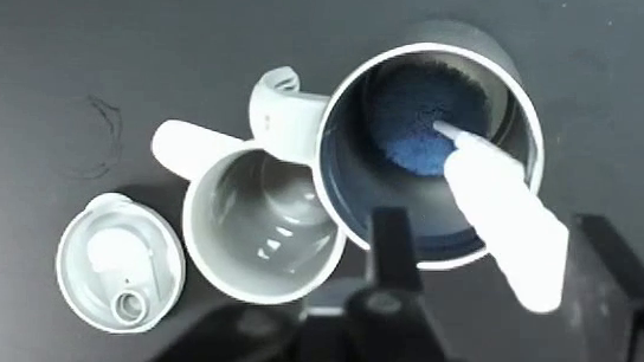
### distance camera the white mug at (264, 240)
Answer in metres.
0.532m.

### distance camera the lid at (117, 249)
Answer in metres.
0.579m.

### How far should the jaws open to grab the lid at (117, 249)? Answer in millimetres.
87mm.

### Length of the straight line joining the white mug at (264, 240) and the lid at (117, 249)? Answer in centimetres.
11.3cm.

